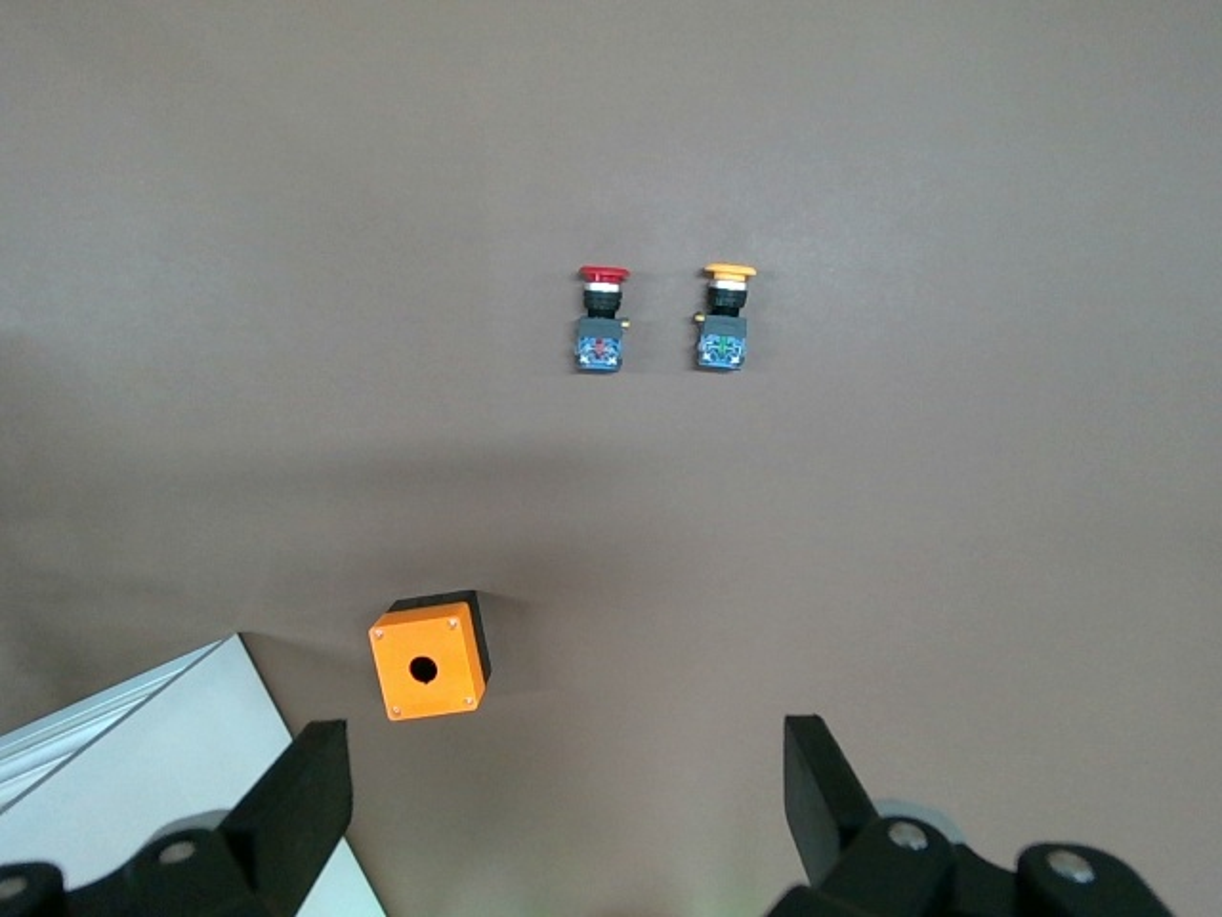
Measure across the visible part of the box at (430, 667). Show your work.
True size ≈ 8.8 cm
Endpoints: (421, 601), (437, 714)
Size in the image = √((437 - 421)² + (714 - 601)²) = 114 px
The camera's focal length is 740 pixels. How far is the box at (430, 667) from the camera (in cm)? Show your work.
Depth = focal length × true size / size in the image = 740 × 8.8 / 114 = 57.1 cm
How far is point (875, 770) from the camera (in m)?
0.632
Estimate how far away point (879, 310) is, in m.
0.567
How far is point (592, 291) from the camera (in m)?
0.547
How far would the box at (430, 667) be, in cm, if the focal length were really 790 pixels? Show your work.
Depth = focal length × true size / size in the image = 790 × 8.8 / 114 = 61.0 cm
